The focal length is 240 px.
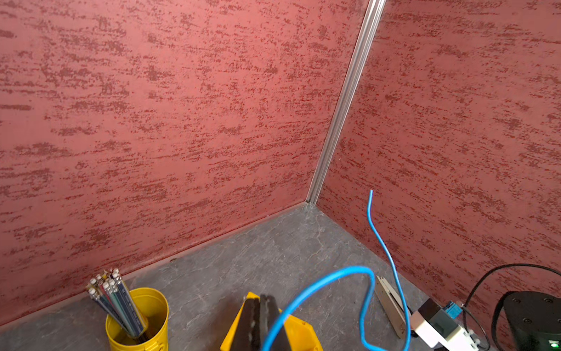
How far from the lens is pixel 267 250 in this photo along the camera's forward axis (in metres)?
0.72

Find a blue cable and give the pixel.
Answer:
(328,278)

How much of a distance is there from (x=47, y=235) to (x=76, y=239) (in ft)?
0.16

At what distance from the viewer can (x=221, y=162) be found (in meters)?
0.61

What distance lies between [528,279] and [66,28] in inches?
40.92

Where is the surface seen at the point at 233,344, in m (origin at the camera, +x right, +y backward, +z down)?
(-0.014, -0.069, 0.046)

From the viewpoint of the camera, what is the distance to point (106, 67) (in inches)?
13.60

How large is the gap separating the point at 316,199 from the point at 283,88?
20.55 inches

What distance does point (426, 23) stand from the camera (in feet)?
2.23

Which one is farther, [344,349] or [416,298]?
[416,298]

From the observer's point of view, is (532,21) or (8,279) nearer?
(8,279)

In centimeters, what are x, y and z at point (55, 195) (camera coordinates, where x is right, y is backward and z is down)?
(-38.9, -37.7, 3.2)

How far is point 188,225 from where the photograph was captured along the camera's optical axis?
0.63 m

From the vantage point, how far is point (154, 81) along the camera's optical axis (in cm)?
40.3

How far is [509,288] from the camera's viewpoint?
665mm

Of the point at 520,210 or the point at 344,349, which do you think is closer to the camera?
the point at 344,349

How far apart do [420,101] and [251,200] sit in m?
0.57

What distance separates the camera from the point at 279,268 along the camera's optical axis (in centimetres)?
67.9
